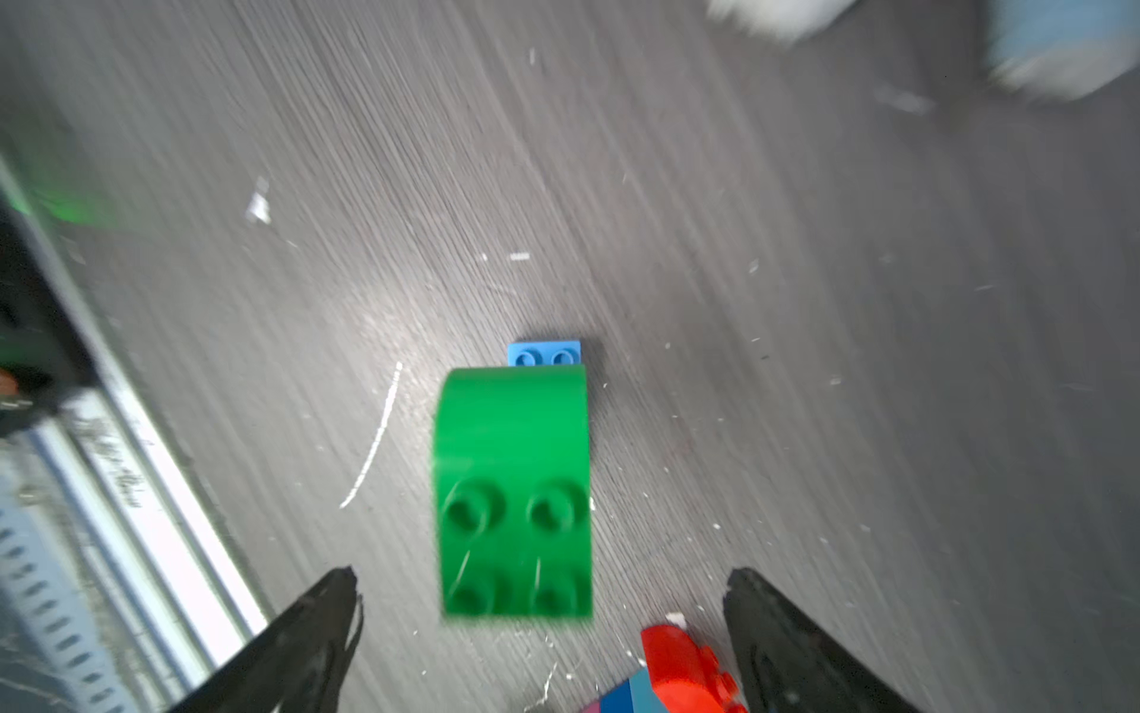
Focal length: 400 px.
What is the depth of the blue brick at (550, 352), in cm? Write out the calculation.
Real size ≈ 3.2 cm
Endpoints: (507, 353), (580, 352)
Apparent size = √((580 - 507)² + (353 - 352)²) = 73 px
Depth = focal length × real size / apparent size = 400 × 3.2 / 73 = 17.5 cm
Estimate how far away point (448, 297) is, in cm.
18.8
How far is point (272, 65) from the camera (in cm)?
18.2
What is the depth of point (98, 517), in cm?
21.5
